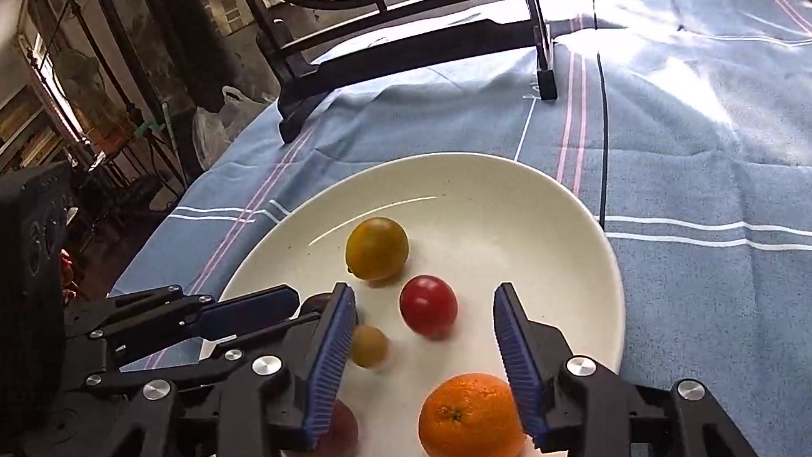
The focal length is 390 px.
width of the red fruit near <429, 306> in millimeters? No need to be exact. Use a full sentence.
Answer: Edge to edge, the red fruit near <429, 306> spans 32 mm.
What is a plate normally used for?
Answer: Serving or holding food
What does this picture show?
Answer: A black gripper reaches over a pale round plate of small colourful fruits on a blue striped cloth.
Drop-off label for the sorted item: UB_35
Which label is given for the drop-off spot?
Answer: UB_35
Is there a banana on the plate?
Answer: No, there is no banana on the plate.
